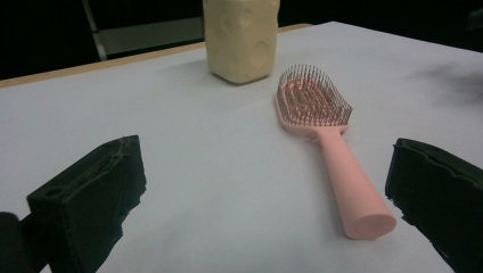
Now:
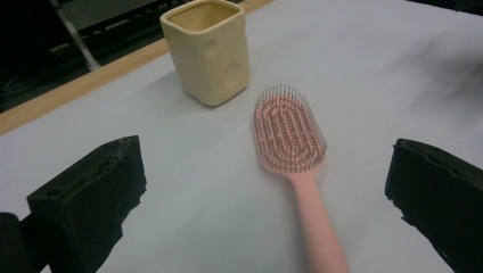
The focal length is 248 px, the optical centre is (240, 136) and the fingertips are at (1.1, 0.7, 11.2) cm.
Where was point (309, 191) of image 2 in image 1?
[335, 141]
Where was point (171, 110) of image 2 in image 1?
[194, 85]
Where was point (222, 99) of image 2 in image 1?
[247, 77]
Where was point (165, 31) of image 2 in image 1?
[206, 4]
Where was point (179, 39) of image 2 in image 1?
[218, 8]
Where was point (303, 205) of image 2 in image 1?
[330, 148]
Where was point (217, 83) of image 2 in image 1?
[244, 57]
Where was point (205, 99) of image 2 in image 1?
[231, 74]
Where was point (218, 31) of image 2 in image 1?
[254, 4]
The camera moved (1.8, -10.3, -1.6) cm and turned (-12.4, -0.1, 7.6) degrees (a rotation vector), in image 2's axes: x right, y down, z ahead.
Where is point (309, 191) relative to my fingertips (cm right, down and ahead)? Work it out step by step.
In image 1: (335, 141)
Lens distortion: small
Without the rotation = (335, 141) rotated by (12.4, 0.1, -7.6) degrees = (334, 74)
Disparity in y = 74 − 191 = -117 px
Pixels from centre = 74 − 136 = -62 px
Depth = (focal length × move down − pixels from centre × move ahead) / disparity = (248 × (-10.3) − (-62) × (-1.6)) / (-117) = (-2554.4 − 99.2) / (-117) = -2653.6 / (-117) = 22.7 cm
Right of the camera = (x − centre x) × depth / focal length = (309 − 240) × 22.7 / 248 = 6.3 cm
Down from the camera = (y − centre y) × depth / focal length = (191 − 136) × 22.7 / 248 = 5.0 cm
From the fingertips = (right, down, depth) − fingertips = (6.3, 5.0, 22.7) − (1.1, 0.7, 11.2) = (5.2, 4.3, 11.5) cm
Would the fingertips close on that exact spot? no
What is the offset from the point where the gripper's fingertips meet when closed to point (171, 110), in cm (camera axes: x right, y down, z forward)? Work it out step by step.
In image 1: (194, 85)
Lens distortion: small
Without the rotation = (194, 85) rotated by (12.4, 0.1, -7.6) degrees = (181, 33)
Disparity in y = 33 − 110 = -77 px
Pixels from centre = 33 − 136 = -103 px
Depth = (focal length × move down − pixels from centre × move ahead) / disparity = (248 × (-10.3) − (-103) × (-1.6)) / (-77) = (-2554.4 − 164.8) / (-77) = -2719.2 / (-77) = 35.3 cm
Right of the camera = (x − centre x) × depth / focal length = (171 − 240) × 35.3 / 248 = -9.8 cm
Down from the camera = (y − centre y) × depth / focal length = (110 − 136) × 35.3 / 248 = -3.7 cm
From the fingertips = (right, down, depth) − fingertips = (-9.8, -3.7, 35.3) − (1.1, 0.7, 11.2) = (-10.9, -4.4, 24.1) cm
Would the fingertips close on that exact spot? no
